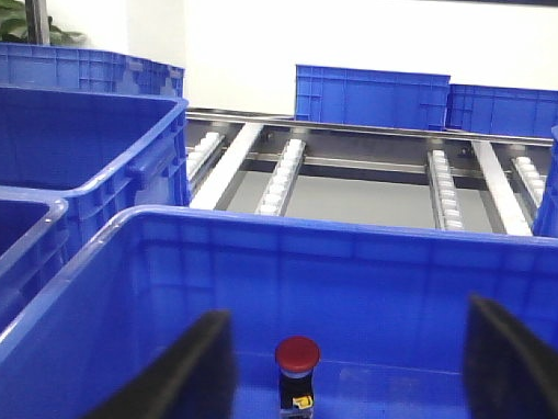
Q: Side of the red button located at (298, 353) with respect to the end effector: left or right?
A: left
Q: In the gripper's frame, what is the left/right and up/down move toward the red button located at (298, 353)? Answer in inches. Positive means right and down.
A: (-1, 8)
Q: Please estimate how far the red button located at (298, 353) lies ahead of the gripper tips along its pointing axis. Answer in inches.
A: 11
